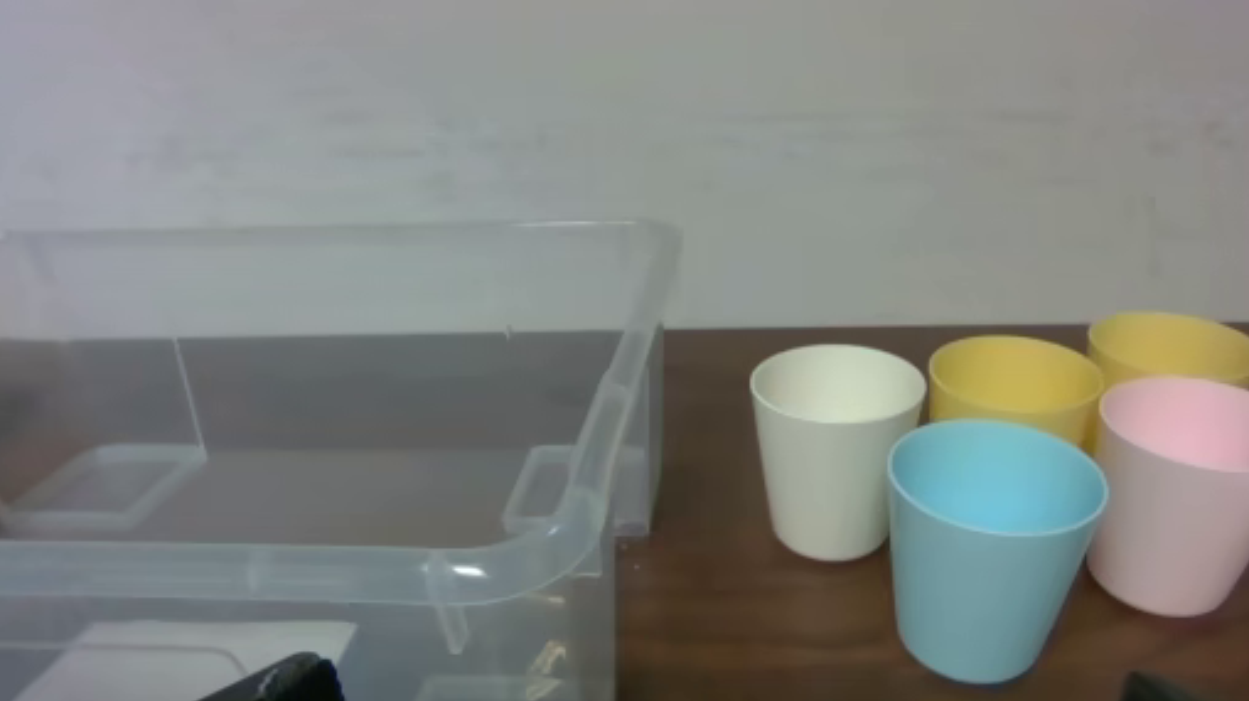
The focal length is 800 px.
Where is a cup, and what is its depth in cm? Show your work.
Location: (999, 488)
Edges: (996, 421), (996, 680)
Span in pixels = 680 − 421 = 259 px
Real span ≈ 9.9 cm
Depth = focal length × real span ÷ span in pixels = 800 × 9.9 ÷ 259 = 30.6 cm
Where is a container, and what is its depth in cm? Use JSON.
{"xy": [298, 439], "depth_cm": 46.2}
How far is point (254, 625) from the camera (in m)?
0.186
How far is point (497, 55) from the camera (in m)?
0.515
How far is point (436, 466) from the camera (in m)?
0.444
